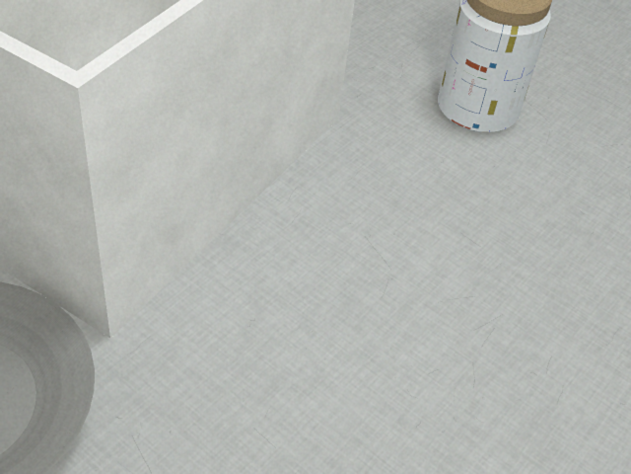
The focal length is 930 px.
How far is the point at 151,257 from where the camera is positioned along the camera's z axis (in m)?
0.640

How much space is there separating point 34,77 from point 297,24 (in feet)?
0.746

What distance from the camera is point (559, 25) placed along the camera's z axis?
37.59 inches

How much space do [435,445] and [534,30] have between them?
1.147 ft

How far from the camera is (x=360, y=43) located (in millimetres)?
903

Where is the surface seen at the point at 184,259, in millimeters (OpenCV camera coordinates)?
(-97, 16, 687)

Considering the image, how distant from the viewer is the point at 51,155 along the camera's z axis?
1.768 ft

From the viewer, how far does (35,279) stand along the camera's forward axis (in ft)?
2.152

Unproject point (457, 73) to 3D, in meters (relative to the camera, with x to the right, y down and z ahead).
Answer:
(0.122, -0.140, 0.793)

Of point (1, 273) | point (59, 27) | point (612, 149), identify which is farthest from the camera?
point (612, 149)

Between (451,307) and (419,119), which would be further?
(419,119)

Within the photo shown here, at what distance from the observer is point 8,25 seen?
69.1 centimetres

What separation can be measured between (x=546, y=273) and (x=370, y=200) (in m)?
0.152

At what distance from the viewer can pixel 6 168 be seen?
58.0 cm

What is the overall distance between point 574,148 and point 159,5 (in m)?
0.396

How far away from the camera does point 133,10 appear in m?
0.814

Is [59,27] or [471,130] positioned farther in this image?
[471,130]

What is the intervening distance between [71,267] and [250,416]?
0.154m

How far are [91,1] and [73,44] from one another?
0.038 metres

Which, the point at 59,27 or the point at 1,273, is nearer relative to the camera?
the point at 1,273

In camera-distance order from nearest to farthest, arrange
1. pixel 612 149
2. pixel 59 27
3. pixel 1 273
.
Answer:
pixel 1 273
pixel 59 27
pixel 612 149

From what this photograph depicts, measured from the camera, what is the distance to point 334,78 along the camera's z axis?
0.774 metres

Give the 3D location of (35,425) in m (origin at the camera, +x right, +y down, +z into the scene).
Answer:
(-0.177, 0.119, 0.586)
